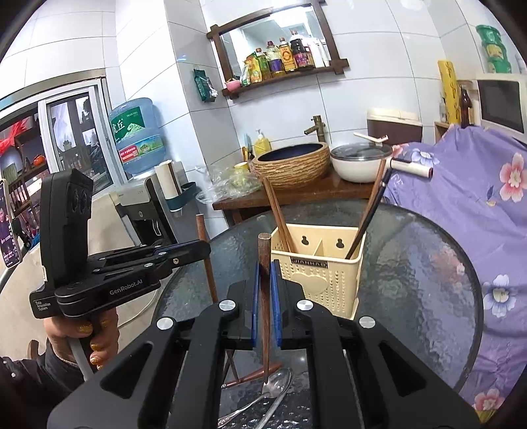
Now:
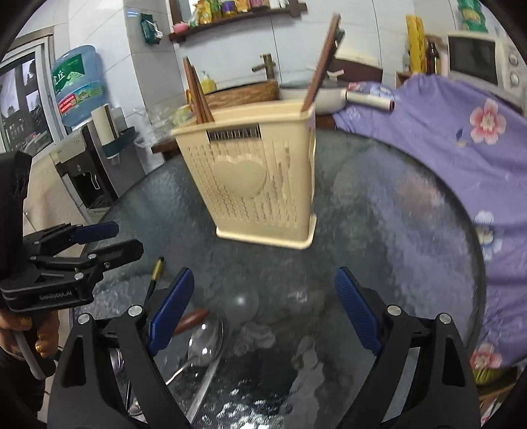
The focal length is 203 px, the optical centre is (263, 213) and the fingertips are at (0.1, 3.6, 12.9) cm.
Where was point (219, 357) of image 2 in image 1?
[285, 392]
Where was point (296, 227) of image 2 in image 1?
[344, 312]
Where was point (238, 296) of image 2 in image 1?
[301, 356]
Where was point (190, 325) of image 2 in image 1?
[265, 374]
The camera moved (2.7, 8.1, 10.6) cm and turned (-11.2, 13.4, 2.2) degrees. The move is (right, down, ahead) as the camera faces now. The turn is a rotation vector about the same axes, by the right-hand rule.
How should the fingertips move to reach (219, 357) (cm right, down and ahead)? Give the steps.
In image 1: (285, 392)
Lens distortion: too large to triangulate
Estimated depth ≈ 15.5 cm
Right of the camera ≈ -4.2 cm
Down from the camera ≈ 13.9 cm
Offset = (right, down, depth) − fingertips = (-4.2, 13.9, 15.5) − (0.1, 3.6, 12.9) = (-4.3, 10.3, 2.6) cm
Would closing now pinch that exact spot? no
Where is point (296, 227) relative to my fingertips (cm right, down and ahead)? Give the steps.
In image 1: (344, 312)
Lens distortion: too large to triangulate
Estimated depth ≈ 22.3 cm
Right of the camera = (x − centre x) × depth ÷ focal length = (296 − 263) × 22.3 ÷ 203 = 3.6 cm
Down from the camera = (y − centre y) × depth ÷ focal length = (227 − 213) × 22.3 ÷ 203 = 1.5 cm
Offset = (right, down, depth) − fingertips = (3.6, 1.5, 22.3) − (0.1, 3.6, 12.9) = (3.5, -2.1, 9.4) cm
Would closing now pinch that exact spot? no
